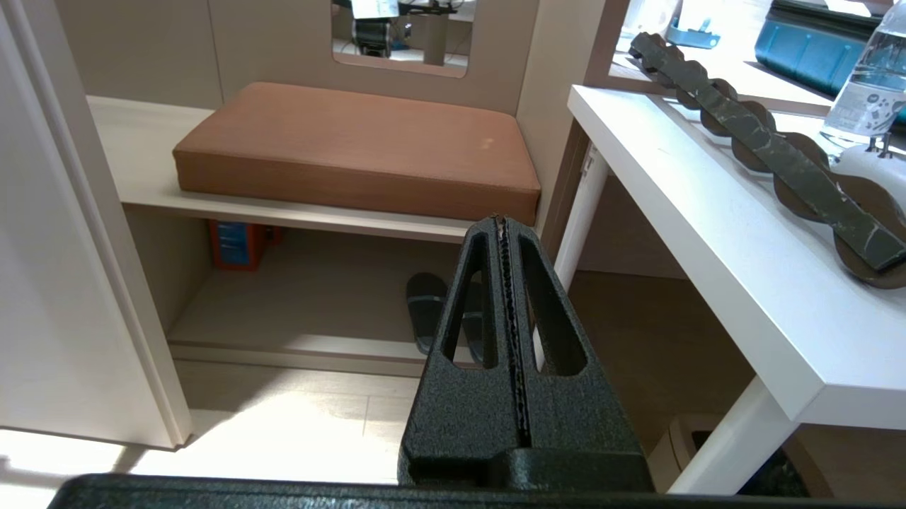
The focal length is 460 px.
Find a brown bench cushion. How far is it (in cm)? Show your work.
Position in the image: (300, 143)
Edges: (189, 133), (533, 168)
Size in pixels = sqrt((533 - 189)^2 + (168 - 133)^2) = 346 px
Real size: about 64.7 cm
Distance from the camera = focal length * real size / size in pixels = 460 * 64.7 / 346 = 86.0 cm
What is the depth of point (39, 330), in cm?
68.9
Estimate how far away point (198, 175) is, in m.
0.812
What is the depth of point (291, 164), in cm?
80.8
